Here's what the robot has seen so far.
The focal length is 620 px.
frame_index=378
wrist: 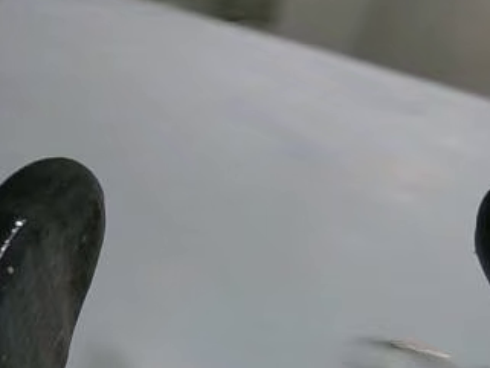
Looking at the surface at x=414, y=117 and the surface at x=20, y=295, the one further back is the surface at x=414, y=117.
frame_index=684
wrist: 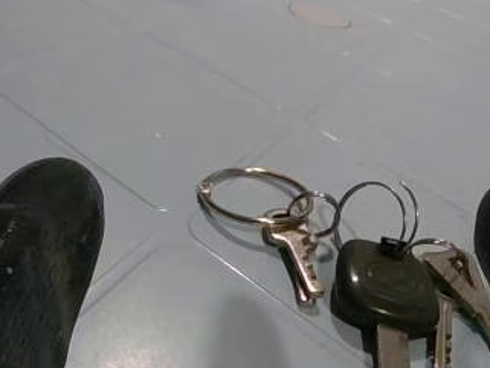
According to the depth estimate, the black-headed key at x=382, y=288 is 198 mm from the camera.
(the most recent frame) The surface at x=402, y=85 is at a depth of 374 mm.
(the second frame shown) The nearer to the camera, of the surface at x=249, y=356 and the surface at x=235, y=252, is the surface at x=249, y=356.
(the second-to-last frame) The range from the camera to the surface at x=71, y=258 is 87 mm.
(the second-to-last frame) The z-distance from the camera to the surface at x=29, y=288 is 73 mm.
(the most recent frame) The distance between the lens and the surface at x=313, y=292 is 199 mm.
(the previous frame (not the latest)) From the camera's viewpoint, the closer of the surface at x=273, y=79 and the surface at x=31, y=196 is the surface at x=31, y=196.
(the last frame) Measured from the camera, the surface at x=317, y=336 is 187 mm away.
